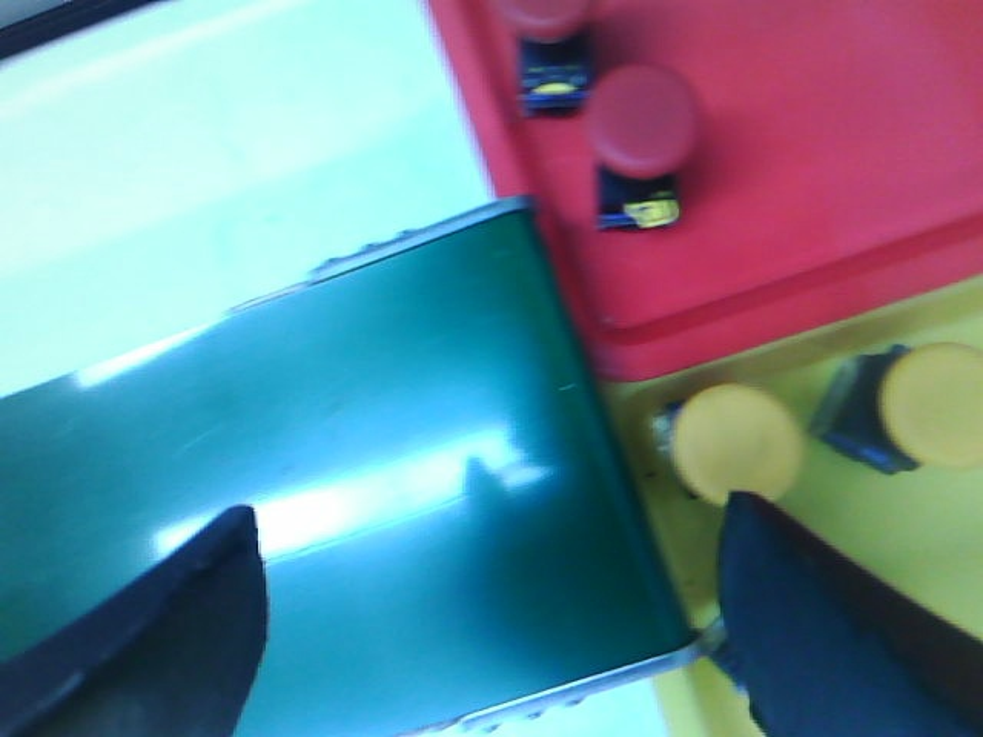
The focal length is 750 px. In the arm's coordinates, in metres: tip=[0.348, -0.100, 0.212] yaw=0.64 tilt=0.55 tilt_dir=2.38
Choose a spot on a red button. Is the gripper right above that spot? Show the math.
Red button: at (642, 106)
Where the gripper would land: (545, 524)
Offset right in the image ≈ 0.036 m
Offset up in the image ≈ 0.130 m
Image right, in the arm's axes = (cos(yaw), sin(yaw)) = (cos(0.64), sin(0.64)) = (0.802, 0.597)
Image up, in the arm's axes = (-sin(yaw), cos(yaw)) = (-0.597, 0.802)
Move = offset right * image right + offset up * image up = 0.036 * (0.802, 0.597) + 0.130 * (-0.597, 0.802) = (-0.049, 0.126) m
New position = tip + move = (0.348, -0.100) + (-0.049, 0.126) = (0.299, 0.026) m
Length of the move = sqrt((-0.049)^2 + 0.126^2) = 0.135 m
Lined up (within 0.02 m)? 0.135 >= 0.02, so no
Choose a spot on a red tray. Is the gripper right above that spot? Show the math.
Red tray: at (831, 180)
Where the gripper would land: (545, 524)
Offset right in the image ≈ 0.117 m
Offset up in the image ≈ 0.132 m
Image right, in the arm's axes = (cos(yaw), sin(yaw)) = (cos(0.64), sin(0.64)) = (0.802, 0.597)
Image up, in the arm's axes = (-sin(yaw), cos(yaw)) = (-0.597, 0.802)
Move = offset right * image right + offset up * image up = 0.117 * (0.802, 0.597) + 0.132 * (-0.597, 0.802) = (0.015, 0.176) m
New position = tip + move = (0.348, -0.100) + (0.015, 0.176) = (0.363, 0.076) m
Length of the move = sqrt(0.015^2 + 0.176^2) = 0.177 m
Lined up (within 0.02 m)? 0.177 >= 0.02, so no
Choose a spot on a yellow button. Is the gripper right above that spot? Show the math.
Yellow button: at (930, 398)
Where the gripper would land: (545, 524)
Offset right in the image ≈ 0.115 m
Offset up in the image ≈ 0.035 m
Image right, in the arm's axes = (cos(yaw), sin(yaw)) = (cos(0.64), sin(0.64)) = (0.802, 0.597)
Image up, in the arm's axes = (-sin(yaw), cos(yaw)) = (-0.597, 0.802)
Move = offset right * image right + offset up * image up = 0.115 * (0.802, 0.597) + 0.035 * (-0.597, 0.802) = (0.071, 0.097) m
New position = tip + move = (0.348, -0.100) + (0.071, 0.097) = (0.419, -0.003) m
Length of the move = sqrt(0.071^2 + 0.097^2) = 0.120 m
Lined up (within 0.02 m)? 0.120 >= 0.02, so no
